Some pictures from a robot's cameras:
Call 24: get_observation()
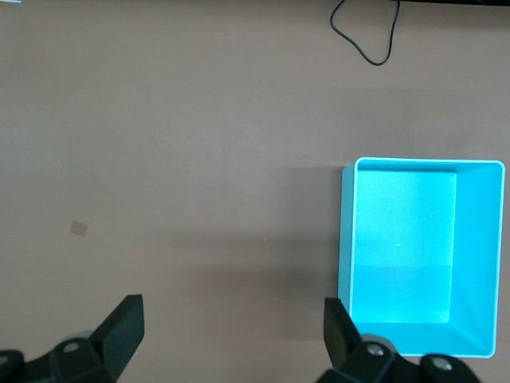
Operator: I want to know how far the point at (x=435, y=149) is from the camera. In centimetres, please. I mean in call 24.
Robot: 57.9
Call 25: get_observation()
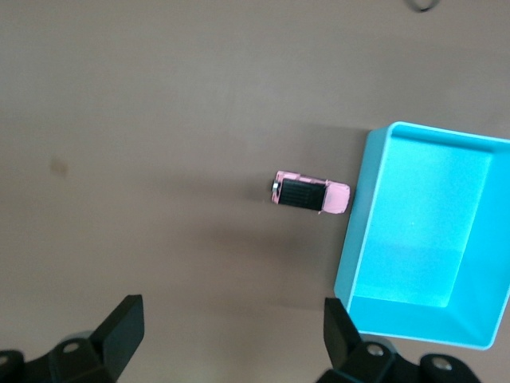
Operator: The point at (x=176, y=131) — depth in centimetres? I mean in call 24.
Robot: 57.3
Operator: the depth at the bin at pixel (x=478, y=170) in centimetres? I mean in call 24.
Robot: 52.0
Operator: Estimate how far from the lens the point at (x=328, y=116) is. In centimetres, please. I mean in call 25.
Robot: 49.9
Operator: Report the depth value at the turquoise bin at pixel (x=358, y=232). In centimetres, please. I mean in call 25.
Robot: 44.2
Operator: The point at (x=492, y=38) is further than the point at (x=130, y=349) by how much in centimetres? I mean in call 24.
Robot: 43.9
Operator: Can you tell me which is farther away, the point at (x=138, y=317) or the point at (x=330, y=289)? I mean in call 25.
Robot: point at (x=330, y=289)
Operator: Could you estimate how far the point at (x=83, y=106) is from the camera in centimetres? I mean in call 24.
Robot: 57.1
